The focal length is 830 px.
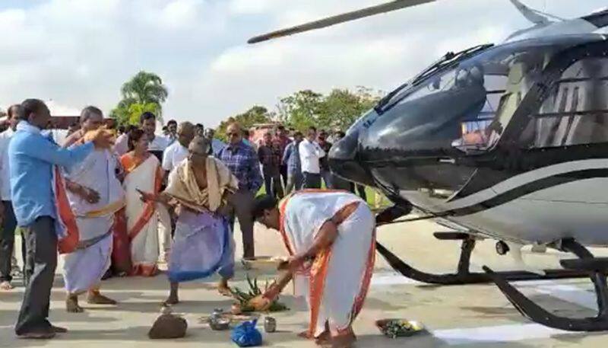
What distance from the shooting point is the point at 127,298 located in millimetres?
7734

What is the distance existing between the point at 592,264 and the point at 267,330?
2.40 m

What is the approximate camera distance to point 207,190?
718 cm

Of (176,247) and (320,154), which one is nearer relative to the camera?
(176,247)

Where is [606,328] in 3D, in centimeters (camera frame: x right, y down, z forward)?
(213, 108, 580)

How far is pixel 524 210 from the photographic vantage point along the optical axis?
6.07 metres

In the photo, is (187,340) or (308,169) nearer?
(187,340)

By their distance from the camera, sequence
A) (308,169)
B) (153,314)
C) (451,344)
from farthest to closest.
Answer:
1. (308,169)
2. (153,314)
3. (451,344)

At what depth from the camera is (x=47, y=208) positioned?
238 inches

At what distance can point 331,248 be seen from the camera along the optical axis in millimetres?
5320

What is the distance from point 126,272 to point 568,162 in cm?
501

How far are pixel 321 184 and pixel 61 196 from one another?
10.6m

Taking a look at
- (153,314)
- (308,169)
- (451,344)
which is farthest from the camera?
(308,169)

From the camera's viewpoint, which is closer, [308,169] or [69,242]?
[69,242]

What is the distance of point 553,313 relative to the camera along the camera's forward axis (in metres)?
6.89

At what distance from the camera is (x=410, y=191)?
6262 mm

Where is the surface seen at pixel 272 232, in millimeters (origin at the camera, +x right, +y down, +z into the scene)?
(-503, 934, 13180)

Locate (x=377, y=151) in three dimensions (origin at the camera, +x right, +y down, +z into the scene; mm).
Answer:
(547, -164, 6164)

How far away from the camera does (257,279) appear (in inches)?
341

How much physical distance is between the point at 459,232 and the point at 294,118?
1920 inches

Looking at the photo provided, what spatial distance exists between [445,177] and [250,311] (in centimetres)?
198

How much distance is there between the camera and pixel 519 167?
19.1ft

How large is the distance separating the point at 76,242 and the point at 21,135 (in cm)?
94
